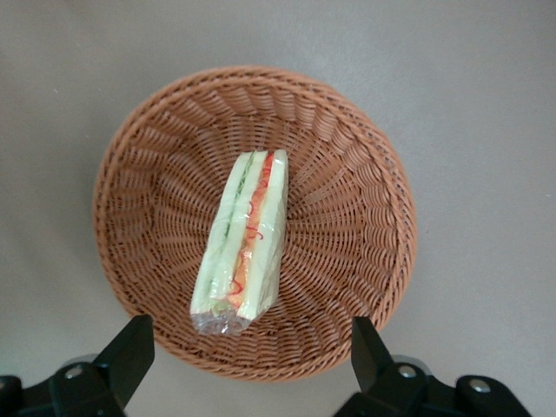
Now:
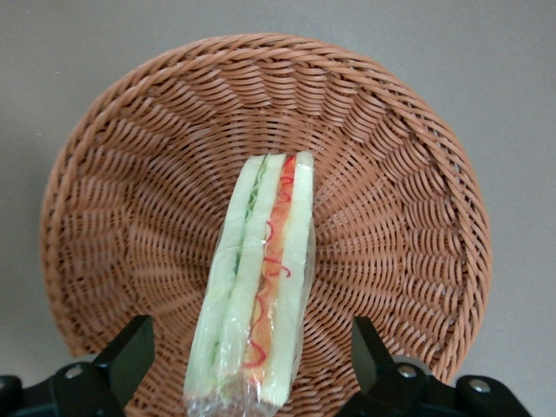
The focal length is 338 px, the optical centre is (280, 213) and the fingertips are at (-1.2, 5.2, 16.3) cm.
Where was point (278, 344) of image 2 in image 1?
[250, 281]
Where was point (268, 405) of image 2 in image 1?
[243, 318]
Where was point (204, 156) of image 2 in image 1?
[209, 152]
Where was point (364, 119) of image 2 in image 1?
[324, 125]
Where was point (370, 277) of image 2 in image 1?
[334, 244]
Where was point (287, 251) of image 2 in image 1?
[261, 222]
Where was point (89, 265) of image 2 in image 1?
[126, 233]
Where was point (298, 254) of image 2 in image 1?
[269, 224]
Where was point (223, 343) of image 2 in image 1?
[214, 279]
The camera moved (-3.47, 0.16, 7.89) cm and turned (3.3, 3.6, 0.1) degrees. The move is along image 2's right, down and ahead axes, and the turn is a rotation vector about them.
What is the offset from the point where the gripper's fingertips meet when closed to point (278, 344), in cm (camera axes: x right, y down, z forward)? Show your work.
Match in image 1: (250, 281)
Lens distortion: small
Corrected for the turn = (250, 281) rotated by (-3.3, -3.6, -0.1) degrees = (228, 302)
Disparity in x = 228 − 278 = -50 px
Pixels from centre = 228 − 280 = -52 px
Depth = (focal length × move right − pixels from centre × move ahead) ÷ disparity = (338 × (-3.47) − (-52) × 7.89) ÷ (-50) = (-1172.86 − (-410.28)) ÷ (-50) = -762.58 ÷ (-50) = 15.3 cm
Right of the camera = (x − centre x) × depth ÷ focal length = (278 − 280) × 15.3 ÷ 338 = -0.1 cm
Down from the camera = (y − centre y) × depth ÷ focal length = (344 − 213) × 15.3 ÷ 338 = 5.9 cm
Offset = (right, down, depth) − fingertips = (-0.1, 5.9, 15.3) − (-1.2, 5.2, 16.3) = (1.1, 0.7, -1.0) cm
Between the fingers? yes
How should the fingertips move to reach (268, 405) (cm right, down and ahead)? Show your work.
Match in image 1: (243, 318)
Lens distortion: small
Corrected for the turn = (243, 318) rotated by (-3.3, -3.6, -0.1) degrees = (221, 341)
Disparity in y = 341 − 405 = -64 px
Pixels from centre = 341 − 213 = 128 px
Depth = (focal length × move down − pixels from centre × move ahead) ÷ disparity = (338 × 0.16 − 128 × 7.89) ÷ (-64) = (54.08 − 1009.92) ÷ (-64) = -955.84 ÷ (-64) = 14.9 cm
Right of the camera = (x − centre x) × depth ÷ focal length = (268 − 280) × 14.9 ÷ 338 = -0.5 cm
Down from the camera = (y − centre y) × depth ÷ focal length = (405 − 213) × 14.9 ÷ 338 = 8.5 cm
Offset = (right, down, depth) − fingertips = (-0.5, 8.5, 14.9) − (-1.2, 5.2, 16.3) = (0.7, 3.3, -1.4) cm
Between the fingers? no
